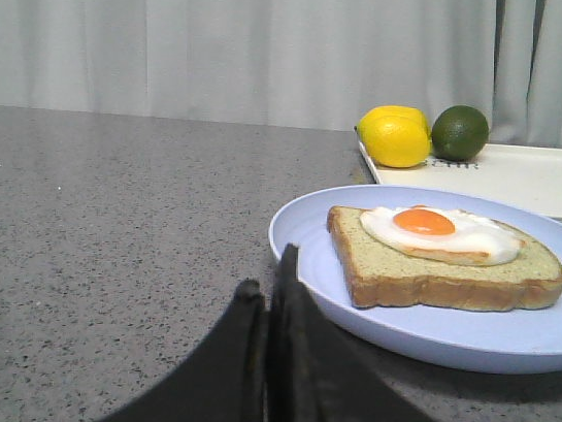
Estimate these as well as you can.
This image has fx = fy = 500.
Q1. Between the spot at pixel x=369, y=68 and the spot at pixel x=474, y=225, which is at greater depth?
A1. The spot at pixel x=369, y=68

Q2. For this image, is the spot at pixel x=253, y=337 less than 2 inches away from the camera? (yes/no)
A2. No

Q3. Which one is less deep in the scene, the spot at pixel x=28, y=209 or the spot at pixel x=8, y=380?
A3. The spot at pixel x=8, y=380

